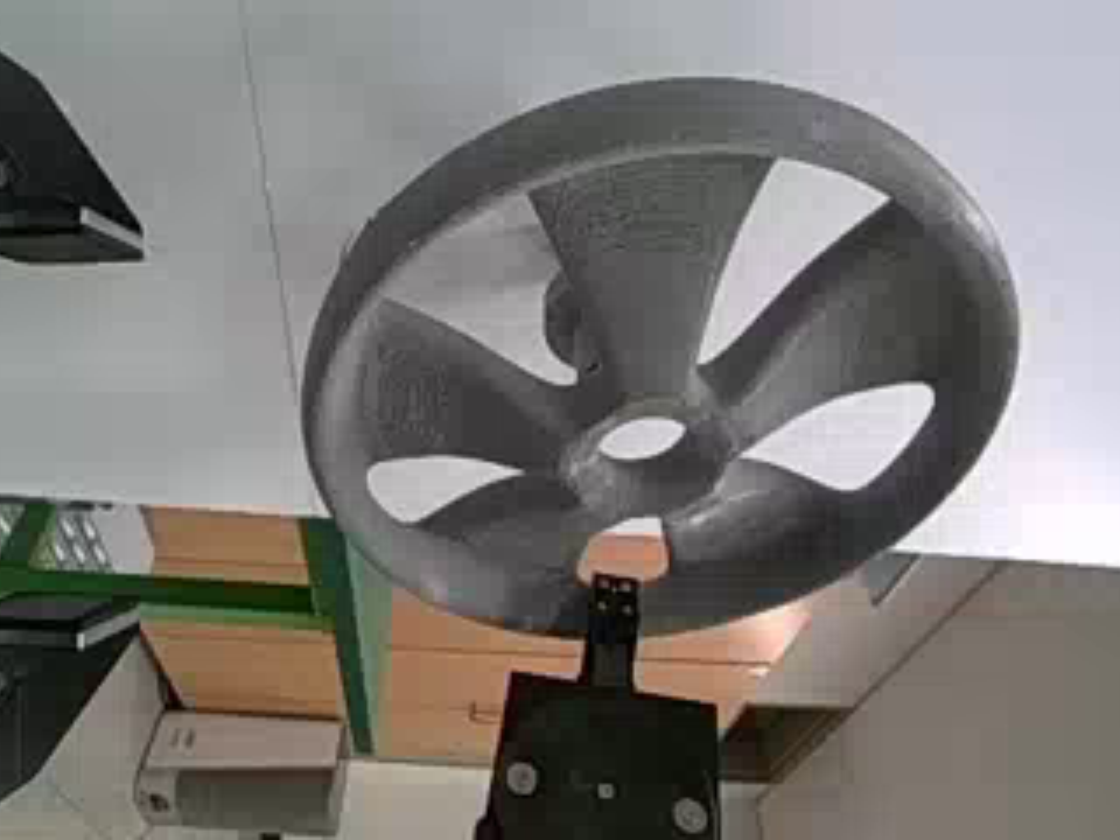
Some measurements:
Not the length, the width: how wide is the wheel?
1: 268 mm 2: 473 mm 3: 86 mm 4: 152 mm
1

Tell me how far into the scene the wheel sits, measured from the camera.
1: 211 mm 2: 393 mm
2

